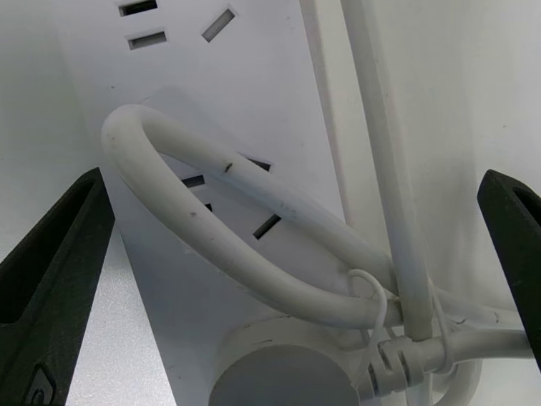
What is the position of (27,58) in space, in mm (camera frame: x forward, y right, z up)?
(116, -62, 37)

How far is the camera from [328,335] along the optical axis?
0.334 feet

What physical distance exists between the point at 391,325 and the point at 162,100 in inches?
2.81

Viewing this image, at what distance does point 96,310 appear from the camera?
0.134 meters

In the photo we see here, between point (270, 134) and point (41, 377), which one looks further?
point (270, 134)

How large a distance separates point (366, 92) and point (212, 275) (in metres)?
0.067

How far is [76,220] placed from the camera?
9.2 centimetres

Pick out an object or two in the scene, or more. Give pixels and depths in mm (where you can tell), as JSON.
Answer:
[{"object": "round plug", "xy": [285, 399], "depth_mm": 97}, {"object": "white cord", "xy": [227, 231]}]

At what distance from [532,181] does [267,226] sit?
9.1cm

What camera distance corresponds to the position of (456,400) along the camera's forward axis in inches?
5.76

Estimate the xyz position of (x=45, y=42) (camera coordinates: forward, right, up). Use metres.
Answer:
(0.116, -0.057, 0.041)

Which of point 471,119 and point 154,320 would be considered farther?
point 471,119

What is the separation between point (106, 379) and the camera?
0.139 metres

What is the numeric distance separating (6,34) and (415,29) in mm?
107

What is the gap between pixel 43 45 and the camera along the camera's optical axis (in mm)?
116

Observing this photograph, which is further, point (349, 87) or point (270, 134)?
point (349, 87)

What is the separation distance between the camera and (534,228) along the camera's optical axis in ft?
0.311

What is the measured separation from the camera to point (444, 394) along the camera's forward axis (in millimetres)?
151
